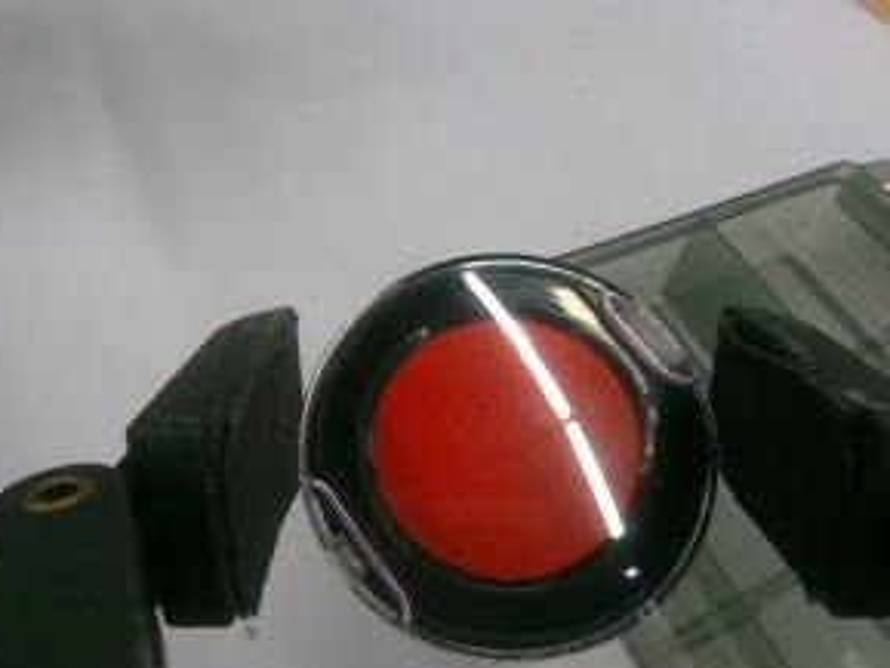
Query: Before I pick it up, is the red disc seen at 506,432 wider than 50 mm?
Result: no
